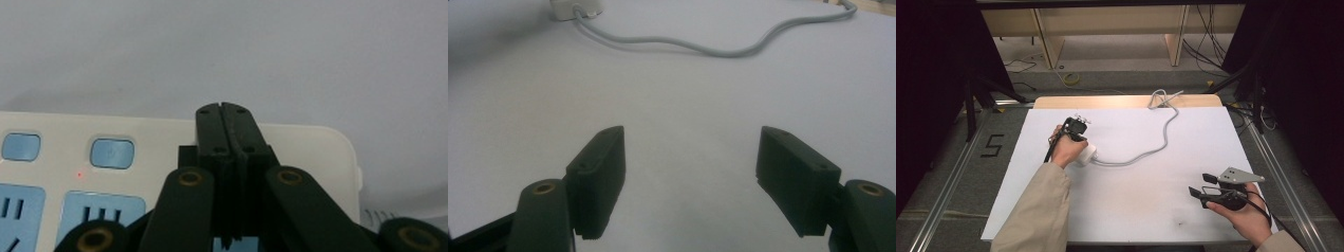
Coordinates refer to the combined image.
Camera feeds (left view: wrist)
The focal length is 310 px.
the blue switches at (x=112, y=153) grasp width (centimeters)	1.2
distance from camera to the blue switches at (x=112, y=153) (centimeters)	12.2
